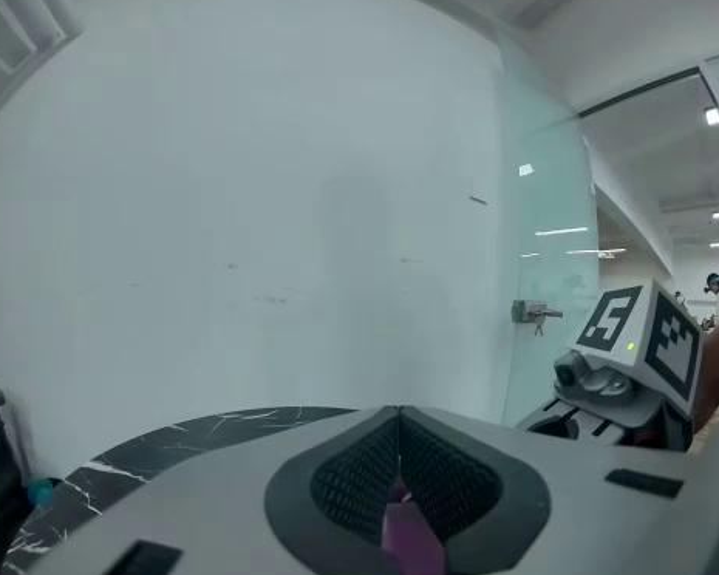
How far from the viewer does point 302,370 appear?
58.9cm

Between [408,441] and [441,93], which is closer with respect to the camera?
[408,441]

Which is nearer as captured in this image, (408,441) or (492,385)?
(408,441)

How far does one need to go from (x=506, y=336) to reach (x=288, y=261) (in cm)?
83.5

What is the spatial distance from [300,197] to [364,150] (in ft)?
0.80

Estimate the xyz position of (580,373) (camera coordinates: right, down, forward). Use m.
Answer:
(0.156, 0.061, 0.116)

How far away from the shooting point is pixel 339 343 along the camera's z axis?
0.62 metres

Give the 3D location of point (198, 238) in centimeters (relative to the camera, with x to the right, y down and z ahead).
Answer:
(-39.7, -12.1, 52.9)

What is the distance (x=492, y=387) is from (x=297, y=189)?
3.182 feet

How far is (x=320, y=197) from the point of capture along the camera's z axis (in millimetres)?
618

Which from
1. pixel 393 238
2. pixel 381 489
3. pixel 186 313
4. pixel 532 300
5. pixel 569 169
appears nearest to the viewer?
pixel 381 489

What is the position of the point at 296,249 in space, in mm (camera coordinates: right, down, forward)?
(-163, -97, 598)

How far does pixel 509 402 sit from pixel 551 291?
58.3 cm

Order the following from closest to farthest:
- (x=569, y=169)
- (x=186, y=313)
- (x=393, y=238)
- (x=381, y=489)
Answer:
(x=381, y=489) → (x=186, y=313) → (x=393, y=238) → (x=569, y=169)

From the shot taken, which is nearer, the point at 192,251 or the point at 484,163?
the point at 192,251

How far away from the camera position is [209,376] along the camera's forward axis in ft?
1.71

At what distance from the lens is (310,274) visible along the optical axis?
606mm

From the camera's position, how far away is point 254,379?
553 millimetres

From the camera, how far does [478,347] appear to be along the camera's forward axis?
0.76 m

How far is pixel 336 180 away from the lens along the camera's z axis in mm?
630

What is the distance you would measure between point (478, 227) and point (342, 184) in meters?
0.51

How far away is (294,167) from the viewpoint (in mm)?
598

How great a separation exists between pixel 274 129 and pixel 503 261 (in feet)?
2.96
